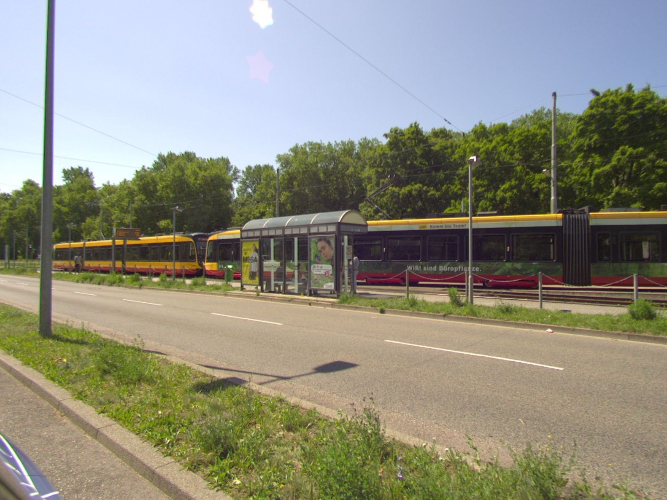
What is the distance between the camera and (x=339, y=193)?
76.1m

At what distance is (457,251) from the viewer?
19.6 meters

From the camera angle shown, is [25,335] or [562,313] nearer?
[25,335]

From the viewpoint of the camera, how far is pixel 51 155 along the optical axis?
7.41m

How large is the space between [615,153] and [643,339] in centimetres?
3217

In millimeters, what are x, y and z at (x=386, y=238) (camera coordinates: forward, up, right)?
(21292, 576, 2687)

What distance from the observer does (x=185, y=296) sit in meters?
18.3

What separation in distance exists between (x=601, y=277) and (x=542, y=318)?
10.1m

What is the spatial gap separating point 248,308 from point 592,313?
31.3 feet

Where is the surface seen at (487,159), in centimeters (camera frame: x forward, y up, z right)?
(3766, 800, 1401)

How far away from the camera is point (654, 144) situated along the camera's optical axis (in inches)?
1300

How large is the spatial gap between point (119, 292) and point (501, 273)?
18320 millimetres

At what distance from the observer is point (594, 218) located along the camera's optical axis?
17284 mm

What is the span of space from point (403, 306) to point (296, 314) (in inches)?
119

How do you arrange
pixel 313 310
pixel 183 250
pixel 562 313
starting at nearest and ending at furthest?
pixel 562 313 < pixel 313 310 < pixel 183 250

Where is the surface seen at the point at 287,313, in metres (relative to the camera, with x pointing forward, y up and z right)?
(12.16, -1.78, -1.29)

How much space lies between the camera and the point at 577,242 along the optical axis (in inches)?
691

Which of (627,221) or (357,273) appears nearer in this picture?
(357,273)

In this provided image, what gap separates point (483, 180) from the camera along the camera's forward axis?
3859cm

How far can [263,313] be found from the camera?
12084 millimetres

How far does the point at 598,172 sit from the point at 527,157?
21.5 ft

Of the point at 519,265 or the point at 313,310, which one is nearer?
the point at 313,310

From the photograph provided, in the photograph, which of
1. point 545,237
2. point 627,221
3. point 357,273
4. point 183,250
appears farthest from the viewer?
point 183,250
